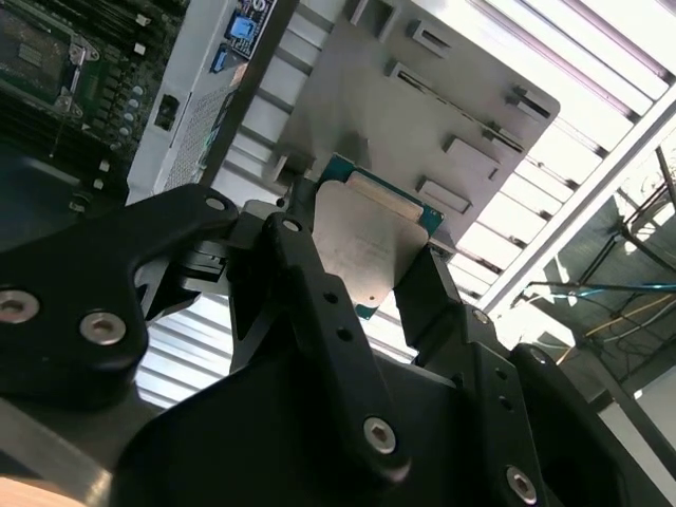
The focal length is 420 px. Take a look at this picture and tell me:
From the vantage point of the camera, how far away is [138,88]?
1.190ft

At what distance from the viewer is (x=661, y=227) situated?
1.323m

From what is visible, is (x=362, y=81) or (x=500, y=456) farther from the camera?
(x=362, y=81)

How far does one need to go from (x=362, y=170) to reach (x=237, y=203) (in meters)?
0.324

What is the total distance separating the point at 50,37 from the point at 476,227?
0.435m

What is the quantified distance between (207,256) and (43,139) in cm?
39.4

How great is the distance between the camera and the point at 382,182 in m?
0.140

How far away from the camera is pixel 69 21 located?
0.345m

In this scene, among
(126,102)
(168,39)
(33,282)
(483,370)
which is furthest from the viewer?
(126,102)

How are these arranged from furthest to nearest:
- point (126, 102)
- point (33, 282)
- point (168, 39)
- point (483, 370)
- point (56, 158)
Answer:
point (56, 158) → point (126, 102) → point (168, 39) → point (483, 370) → point (33, 282)

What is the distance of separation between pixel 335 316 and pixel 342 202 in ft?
0.208

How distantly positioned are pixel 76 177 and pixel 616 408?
6.525 ft

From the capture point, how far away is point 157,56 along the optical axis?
35.7 centimetres

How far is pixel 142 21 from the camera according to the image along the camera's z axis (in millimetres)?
327

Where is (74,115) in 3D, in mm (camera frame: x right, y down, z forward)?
(-241, -125, 381)

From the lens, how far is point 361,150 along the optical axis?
0.356 m

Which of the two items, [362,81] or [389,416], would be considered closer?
[389,416]

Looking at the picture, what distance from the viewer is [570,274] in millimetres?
1414

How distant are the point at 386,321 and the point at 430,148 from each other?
21.9 cm

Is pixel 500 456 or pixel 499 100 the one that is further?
pixel 499 100

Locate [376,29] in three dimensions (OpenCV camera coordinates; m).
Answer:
(0.033, -0.185, 0.346)

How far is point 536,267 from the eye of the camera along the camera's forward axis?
47.4 cm

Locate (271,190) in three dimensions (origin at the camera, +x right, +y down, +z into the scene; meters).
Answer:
(-0.067, -0.063, 0.434)
